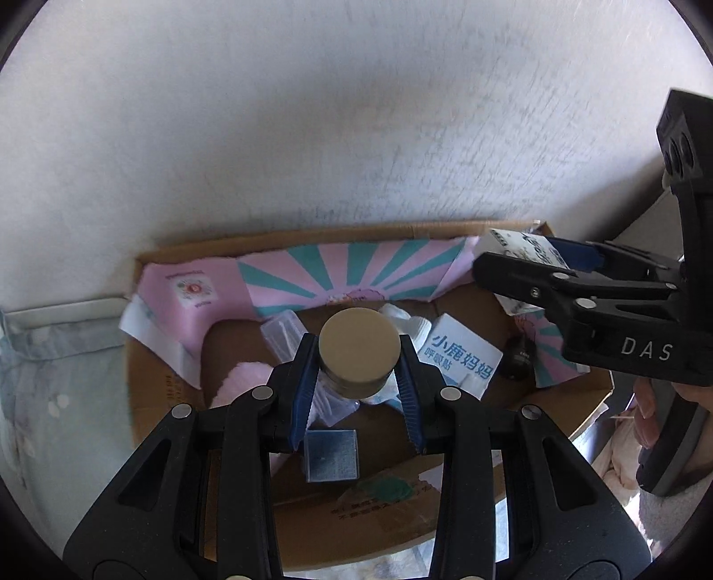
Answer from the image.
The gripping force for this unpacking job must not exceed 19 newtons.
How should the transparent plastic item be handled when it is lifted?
It should be gripped gently, as thin clear plastic may crack under excessive pressure.

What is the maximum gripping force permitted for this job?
19 newtons.

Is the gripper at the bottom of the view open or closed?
The gripper is open, as its two dark fingers are apart with a round tan-topped object between them.

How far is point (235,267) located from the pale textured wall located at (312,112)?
3.9 inches.

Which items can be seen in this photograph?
An open cardboard box with a patterned liner, a clear plastic item, a grey-blue square box, white boxes, a pink fluffy item and black gripper parts are visible.

